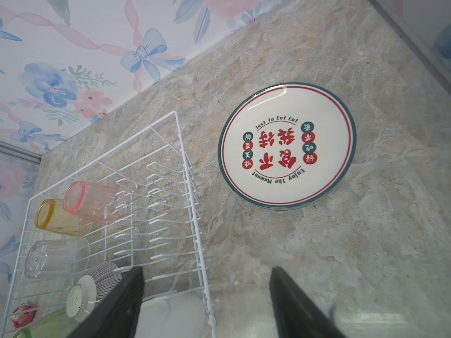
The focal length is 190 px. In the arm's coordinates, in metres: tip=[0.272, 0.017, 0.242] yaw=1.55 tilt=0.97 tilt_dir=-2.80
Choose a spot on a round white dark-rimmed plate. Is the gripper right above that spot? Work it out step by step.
Round white dark-rimmed plate: at (287, 141)
Where the gripper would land: (274, 262)
Gap right in the picture ≈ 0.047 m
Gap up in the picture ≈ 0.170 m
Picture right, in the arm's axes = (cos(yaw), sin(yaw)) = (cos(1.55), sin(1.55)) = (0.021, 1.000)
Picture up, in the arm's axes = (-sin(yaw), cos(yaw)) = (-1.000, 0.021)
Move = gap right × picture right + gap up × picture up = 0.047 × (0.021, 1.000) + 0.170 × (-1.000, 0.021) = (-0.169, 0.051) m
New position = tip + move = (0.272, 0.017) + (-0.169, 0.051) = (0.103, 0.068) m
Distance to move = √((-0.169)² + 0.051²) = 0.177 m
Lined up (within 0.02 m)? 0.177 ≥ 0.02, so no
